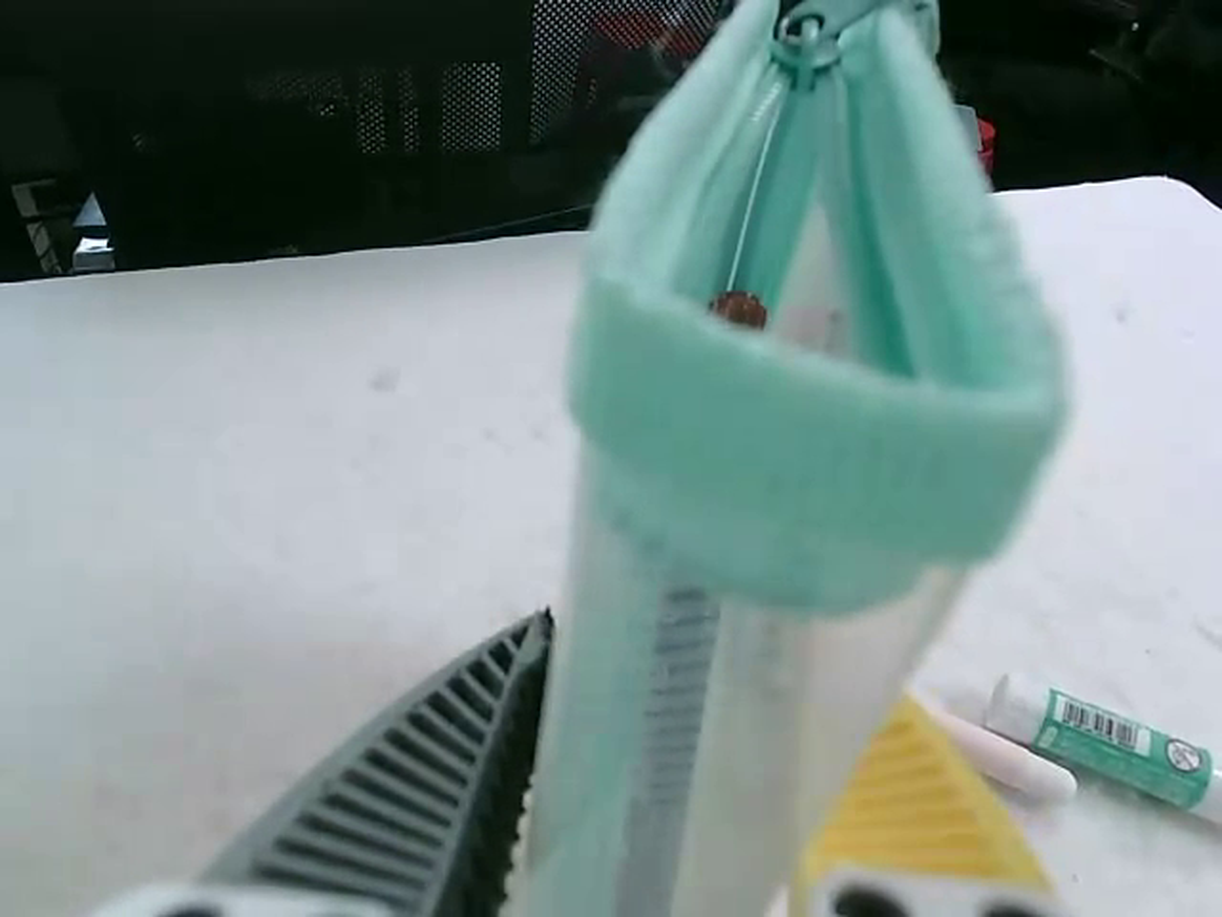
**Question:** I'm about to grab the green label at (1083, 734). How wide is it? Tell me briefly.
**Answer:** Looks like 19 millimeters.

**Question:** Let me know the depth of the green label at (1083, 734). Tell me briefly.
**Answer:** The camera is 280 millimeters from the green label at (1083, 734).

